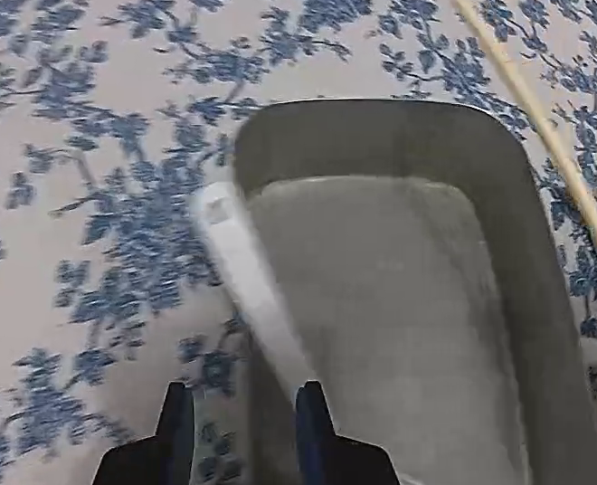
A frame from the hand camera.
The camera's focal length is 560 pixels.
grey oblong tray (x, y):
(536, 225)
